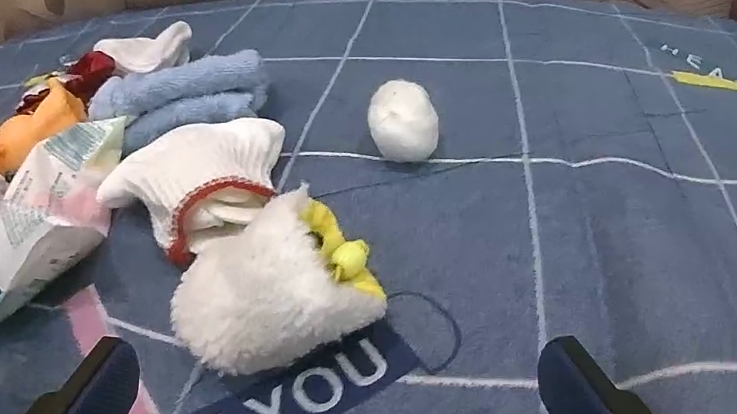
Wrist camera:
- In which direction, right or left, would the white sock at pixel x=203, y=164 travel across the frame if it were taken away from the middle?
Options: left | right
- left
- If you cut the photo in half but wanted to keep the part of the big blue cloth at pixel x=650, y=264, which half would you keep, right or left?
Options: left | right
- right
